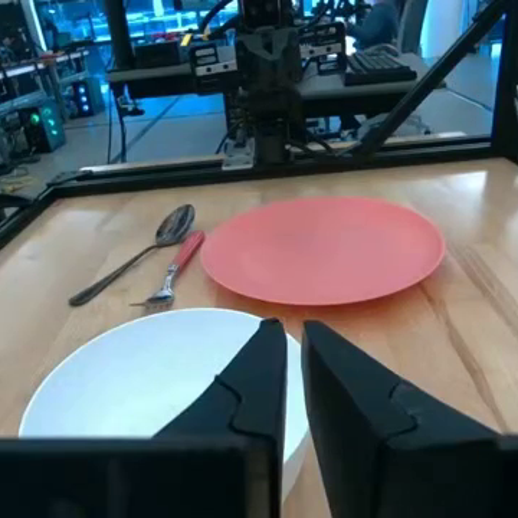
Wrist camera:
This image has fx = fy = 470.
Q: What move in the plane perpendicular to the gripper's axis makes the tool tip face the bowl seen at x=164, y=380 head-on? I need it in m.
A: About 0.073 metres to the left and 0.134 metres down.
Q: Ignoring left-right and up-down, how far ahead of the fingers along the tool axis is the bowl seen at x=164, y=380? I need it in m.
A: About 0.184 metres, forward only.
